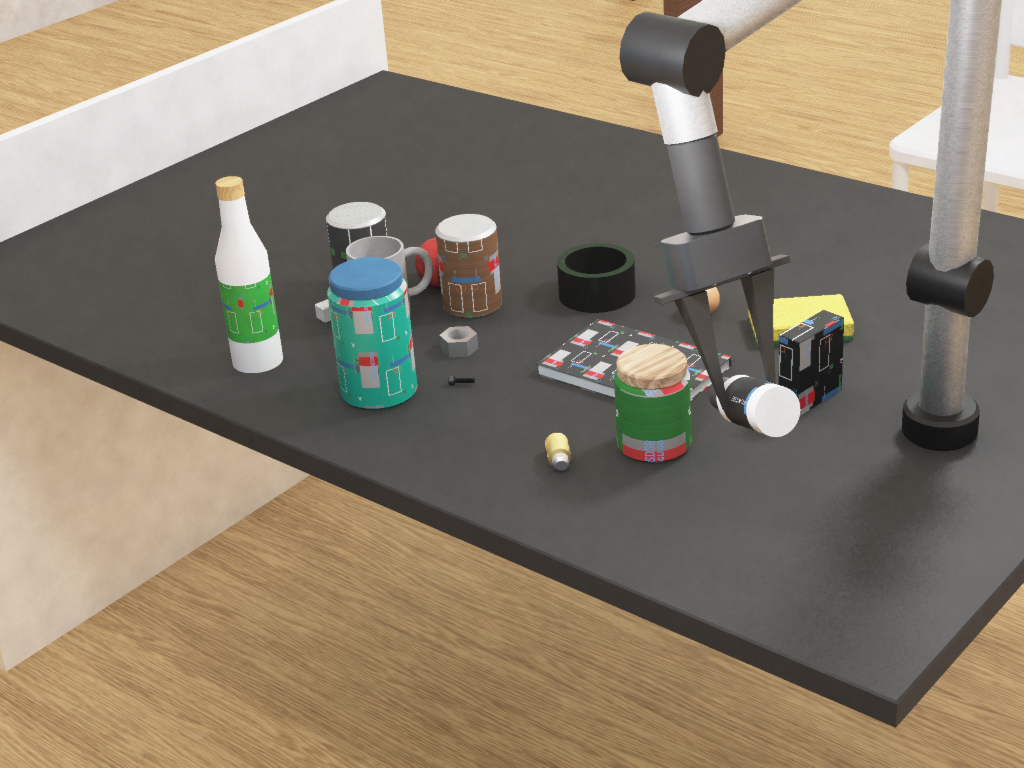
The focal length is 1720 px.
Camera-wise, pixel (397, 247) or the bottle seen at (758, 405), which is closer? Return JSON.
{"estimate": "bottle seen at (758, 405)"}

Am I right that the jar seen at (652, 403) is closer to the camera than pixel (41, 634), or not? Return JSON.
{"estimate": true}

From this vantage point, how far off is pixel (531, 218) in meters? Return JSON.
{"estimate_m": 2.34}

Determine the distance from the bottle seen at (758, 405) to the jar seen at (652, 403). Answer in meters. Return JSON.
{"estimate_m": 0.32}

How much distance separates the camera from pixel (103, 585) in meters? Return JSON.
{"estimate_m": 2.73}

